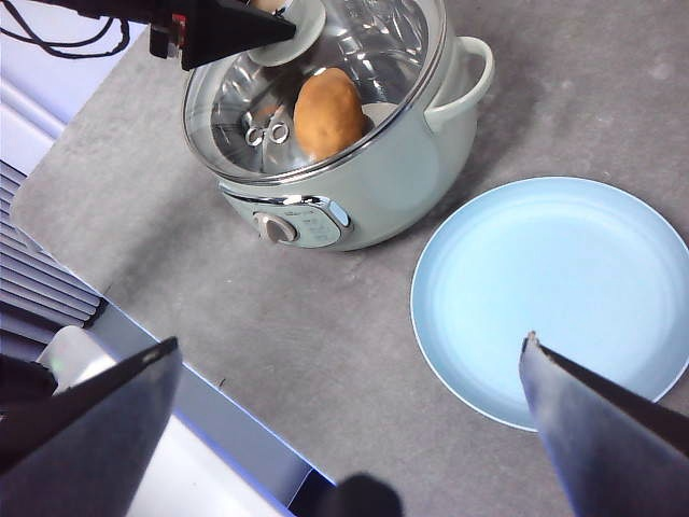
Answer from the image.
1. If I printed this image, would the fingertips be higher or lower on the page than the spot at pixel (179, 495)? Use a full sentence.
In the image, the fingertips appear higher than the spot at pixel (179, 495).
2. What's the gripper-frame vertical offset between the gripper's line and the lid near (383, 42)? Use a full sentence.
The TCP, moving up or down in the tool frame to center on the lid near (383, 42), needs to go 0.094 m up.
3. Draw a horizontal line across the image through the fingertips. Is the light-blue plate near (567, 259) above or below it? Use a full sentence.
The light-blue plate near (567, 259) appears above the fingertips in the image.
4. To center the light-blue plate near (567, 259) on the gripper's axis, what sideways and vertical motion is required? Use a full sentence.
The alignment correction needed for the light-blue plate near (567, 259) in the gripper frame is 0.171 m right and 0.069 m down.
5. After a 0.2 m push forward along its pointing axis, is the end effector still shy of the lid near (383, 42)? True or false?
True.
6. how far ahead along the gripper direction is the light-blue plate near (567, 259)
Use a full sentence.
Only counting the approach direction, the light-blue plate is forward of the fingertip plane by 0.244 m.
